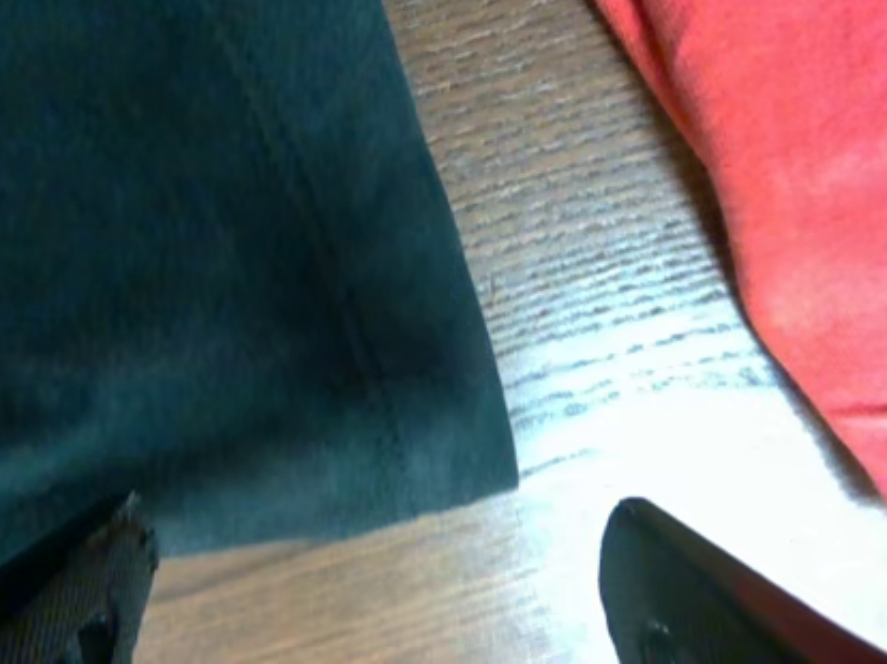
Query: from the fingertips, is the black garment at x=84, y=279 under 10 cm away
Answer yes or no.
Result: yes
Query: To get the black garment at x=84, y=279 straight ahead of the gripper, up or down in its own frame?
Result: up
